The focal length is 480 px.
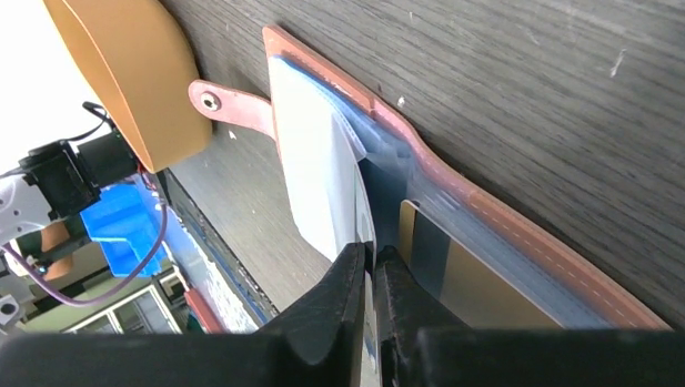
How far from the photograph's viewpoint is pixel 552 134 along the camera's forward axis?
9.3 cm

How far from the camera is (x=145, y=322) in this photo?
4.470 metres

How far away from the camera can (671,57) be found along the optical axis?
0.222ft

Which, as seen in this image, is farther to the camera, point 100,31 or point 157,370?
point 100,31

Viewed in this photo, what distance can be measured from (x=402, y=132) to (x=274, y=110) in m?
0.070

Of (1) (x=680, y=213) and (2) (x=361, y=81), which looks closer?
(1) (x=680, y=213)

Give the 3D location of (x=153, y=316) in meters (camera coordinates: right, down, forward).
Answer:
(-1.721, 1.133, 4.527)

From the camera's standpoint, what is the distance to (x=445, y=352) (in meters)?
0.034

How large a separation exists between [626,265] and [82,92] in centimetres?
97.8

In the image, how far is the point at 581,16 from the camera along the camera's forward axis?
77 millimetres

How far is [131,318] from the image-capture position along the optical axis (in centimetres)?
448.0

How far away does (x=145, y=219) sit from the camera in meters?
1.003

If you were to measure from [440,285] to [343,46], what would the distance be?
7.7cm

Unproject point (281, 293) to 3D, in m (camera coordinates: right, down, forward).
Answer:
(-0.046, 0.078, 0.377)

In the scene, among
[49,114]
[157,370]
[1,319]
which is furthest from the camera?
[1,319]

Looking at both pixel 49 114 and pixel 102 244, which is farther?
pixel 102 244

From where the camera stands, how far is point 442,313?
9.0 cm

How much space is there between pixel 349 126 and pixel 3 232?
1.771 ft

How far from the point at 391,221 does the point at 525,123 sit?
6.0 centimetres

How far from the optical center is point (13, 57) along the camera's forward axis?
799 mm

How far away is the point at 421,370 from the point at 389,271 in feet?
0.260

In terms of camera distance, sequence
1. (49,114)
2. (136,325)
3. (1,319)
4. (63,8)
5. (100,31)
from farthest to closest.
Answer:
(136,325), (1,319), (49,114), (63,8), (100,31)

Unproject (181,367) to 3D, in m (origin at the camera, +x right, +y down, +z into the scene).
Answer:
(-0.011, 0.012, 0.034)
